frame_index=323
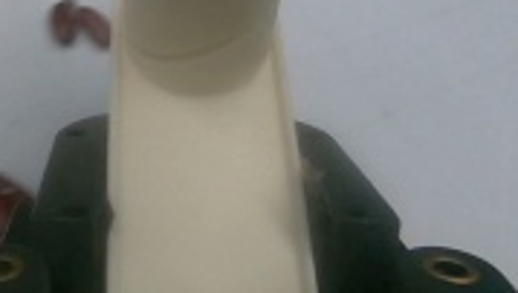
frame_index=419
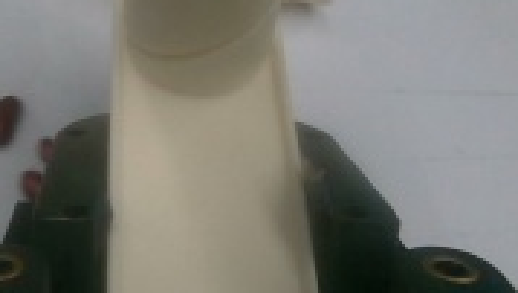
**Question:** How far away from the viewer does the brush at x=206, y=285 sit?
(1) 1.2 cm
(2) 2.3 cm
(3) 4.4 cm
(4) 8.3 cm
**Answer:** (4) 8.3 cm

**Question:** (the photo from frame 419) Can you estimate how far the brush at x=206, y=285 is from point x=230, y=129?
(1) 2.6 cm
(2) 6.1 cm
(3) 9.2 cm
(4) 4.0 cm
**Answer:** (1) 2.6 cm

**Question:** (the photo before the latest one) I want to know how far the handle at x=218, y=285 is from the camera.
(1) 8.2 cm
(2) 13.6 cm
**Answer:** (1) 8.2 cm

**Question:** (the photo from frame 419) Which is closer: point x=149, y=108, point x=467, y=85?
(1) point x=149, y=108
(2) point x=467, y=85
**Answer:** (1) point x=149, y=108

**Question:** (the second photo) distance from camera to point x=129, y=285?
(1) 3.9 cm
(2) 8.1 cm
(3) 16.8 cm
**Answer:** (2) 8.1 cm

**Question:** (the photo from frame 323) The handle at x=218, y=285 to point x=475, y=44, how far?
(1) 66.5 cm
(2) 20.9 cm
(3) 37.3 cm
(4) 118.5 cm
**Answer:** (2) 20.9 cm

